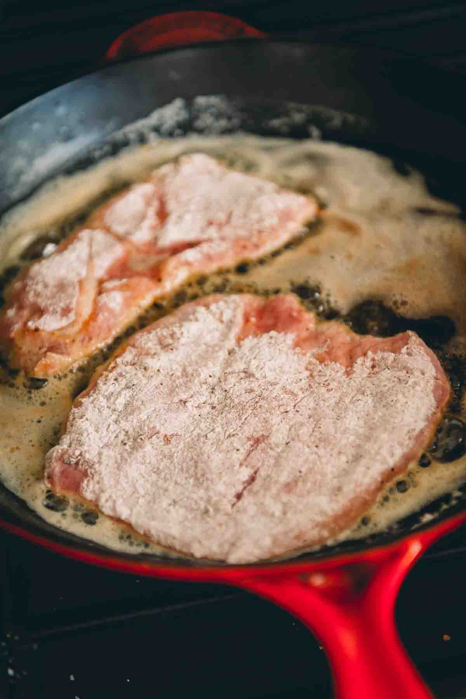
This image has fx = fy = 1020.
Q: Guess how far the red pan handle at (178, 33) is from the lens.
A: 58.3 centimeters
Q: Give me the range from the camera to the floured veal cutlet at (246, 429).
A: 43.6 centimeters
Q: What's the camera depth reading for the spot at (199, 98)?
A: 58.6 centimeters
Q: How much farther off is the spot at (133, 5) than the spot at (6, 415)?
A: 20.0 centimeters
Q: What's the z-distance of the spot at (120, 373) from the camera?
A: 46.6 centimeters
Q: Say how far the red pan handle at (178, 33) is from the floured veal cutlet at (246, 429).
A: 26.2 centimeters
